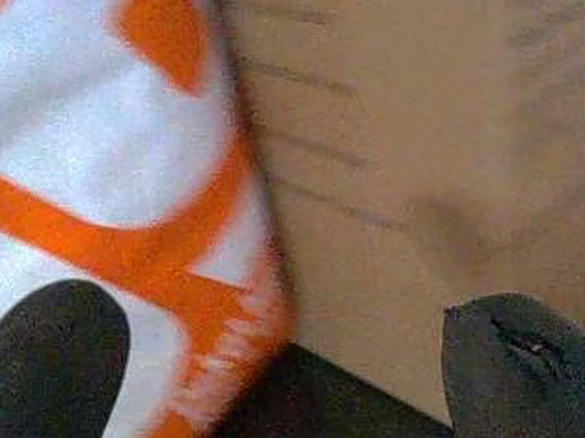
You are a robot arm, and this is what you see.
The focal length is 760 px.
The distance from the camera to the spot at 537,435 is 7.6 cm.
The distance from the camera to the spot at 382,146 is 33.1 cm.
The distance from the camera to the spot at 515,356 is 8.2 cm.
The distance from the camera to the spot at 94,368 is 8.5 cm.
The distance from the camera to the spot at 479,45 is 27.5 cm.
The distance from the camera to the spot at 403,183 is 33.6 cm.
